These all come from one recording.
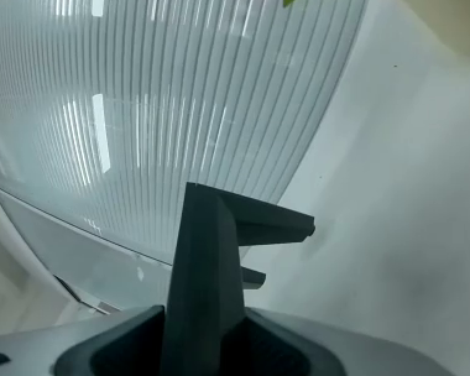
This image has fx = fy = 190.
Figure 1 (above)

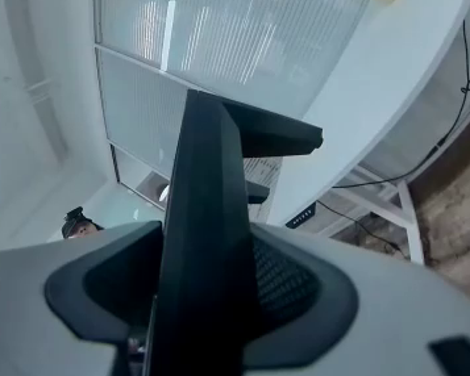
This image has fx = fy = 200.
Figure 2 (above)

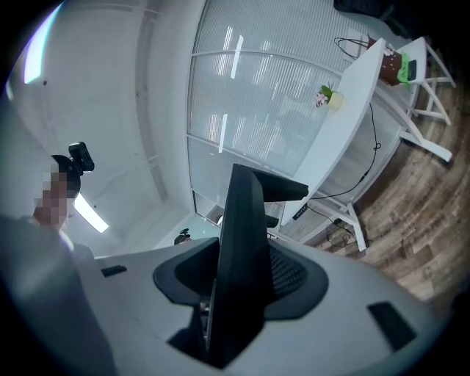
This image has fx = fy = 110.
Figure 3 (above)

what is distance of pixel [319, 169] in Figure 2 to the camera 57.2 cm
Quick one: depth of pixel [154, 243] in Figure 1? 58.4 cm
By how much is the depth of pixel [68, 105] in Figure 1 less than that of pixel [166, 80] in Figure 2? 69.7 cm
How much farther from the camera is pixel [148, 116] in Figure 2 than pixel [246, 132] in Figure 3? 23.7 cm
